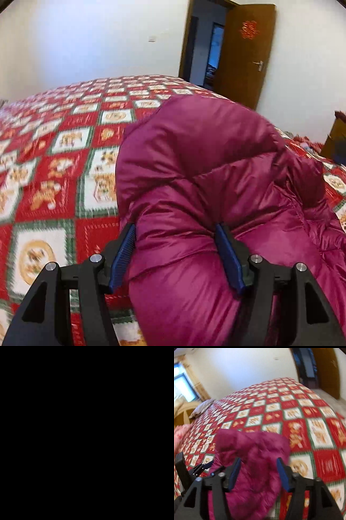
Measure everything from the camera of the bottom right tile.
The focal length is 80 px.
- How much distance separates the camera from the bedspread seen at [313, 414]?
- 29.6 centimeters
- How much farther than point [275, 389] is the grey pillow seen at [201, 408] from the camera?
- 51.1 centimeters
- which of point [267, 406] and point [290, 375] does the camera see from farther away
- point [290, 375]
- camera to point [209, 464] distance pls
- 23.3 centimeters
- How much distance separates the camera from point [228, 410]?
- 64.0 centimeters
